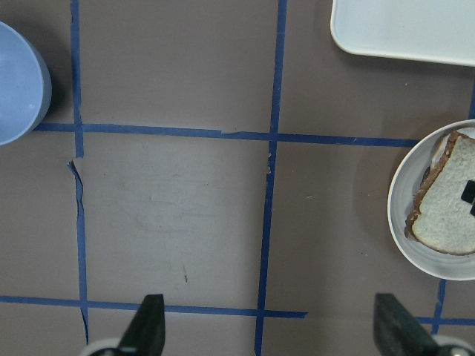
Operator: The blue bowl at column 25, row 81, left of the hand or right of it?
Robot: left
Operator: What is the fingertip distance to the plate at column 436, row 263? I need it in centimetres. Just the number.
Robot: 36.8
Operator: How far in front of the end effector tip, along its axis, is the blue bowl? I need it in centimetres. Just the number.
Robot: 26.0
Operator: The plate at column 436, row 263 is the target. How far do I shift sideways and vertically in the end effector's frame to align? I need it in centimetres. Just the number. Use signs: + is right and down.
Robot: (23.6, 8.1)
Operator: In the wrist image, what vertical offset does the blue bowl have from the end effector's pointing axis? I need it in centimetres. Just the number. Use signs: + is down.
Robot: -14.5
